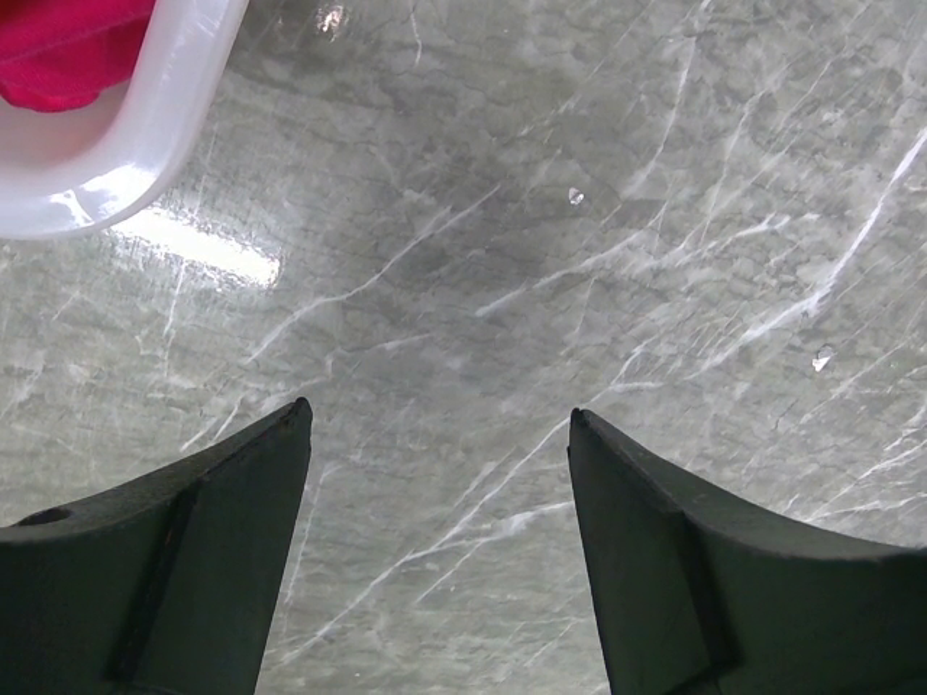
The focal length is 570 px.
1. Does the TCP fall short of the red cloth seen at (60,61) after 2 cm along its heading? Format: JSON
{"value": true}
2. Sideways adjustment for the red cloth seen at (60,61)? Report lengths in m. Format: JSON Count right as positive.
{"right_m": -0.08}
